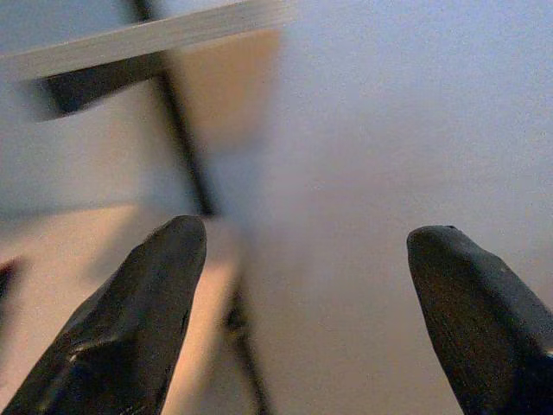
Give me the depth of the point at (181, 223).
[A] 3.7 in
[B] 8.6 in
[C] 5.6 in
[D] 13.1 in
A
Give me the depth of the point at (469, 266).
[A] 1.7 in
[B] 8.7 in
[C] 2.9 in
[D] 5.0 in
C
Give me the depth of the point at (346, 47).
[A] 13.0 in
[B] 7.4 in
A
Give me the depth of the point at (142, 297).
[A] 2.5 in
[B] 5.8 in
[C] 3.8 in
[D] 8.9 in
A
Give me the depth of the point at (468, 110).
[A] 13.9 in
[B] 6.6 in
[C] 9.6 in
A
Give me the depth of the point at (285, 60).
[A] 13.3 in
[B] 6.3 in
A
